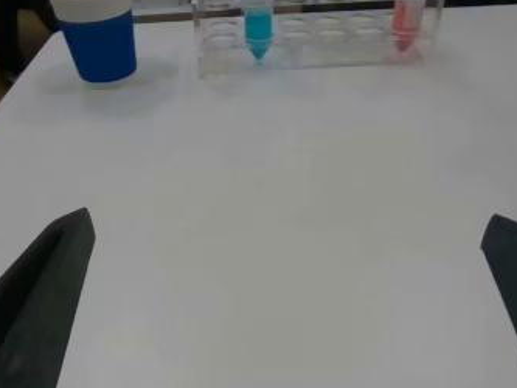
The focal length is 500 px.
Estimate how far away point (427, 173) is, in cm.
37.4
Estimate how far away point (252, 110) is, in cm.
45.6
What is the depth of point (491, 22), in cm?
58.3
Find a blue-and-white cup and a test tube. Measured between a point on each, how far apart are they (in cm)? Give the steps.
Blue-and-white cup: pixel (103, 61), depth ≈ 48.1 cm
Test tube: pixel (261, 16), depth ≈ 48.0 cm
Offset across the image ≈ 15.8 cm
Depth offset = 48.1 - 48.0 = 0.1 cm
Total distance = √(offset across the image² + depth offset²) = √(15.8² + 0.1²) = 15.8 cm
